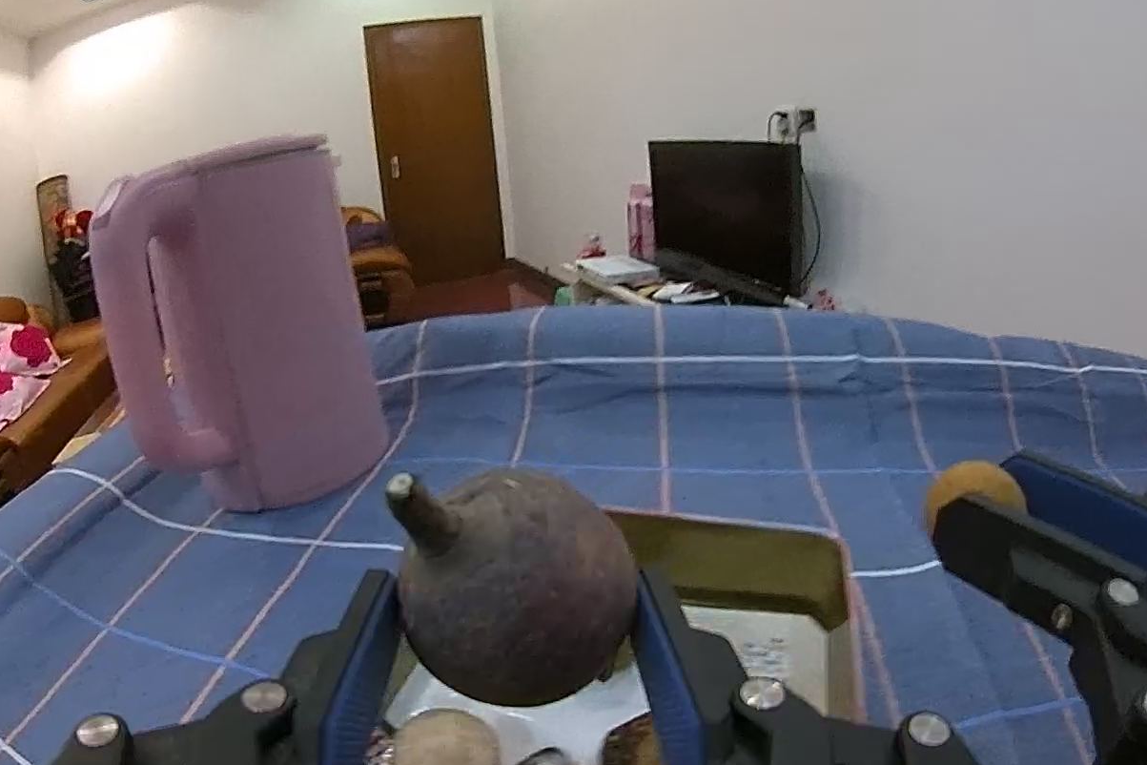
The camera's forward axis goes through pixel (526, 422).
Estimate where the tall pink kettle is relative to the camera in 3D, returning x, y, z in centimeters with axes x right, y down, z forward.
(-15.4, -9.3, 26.8)
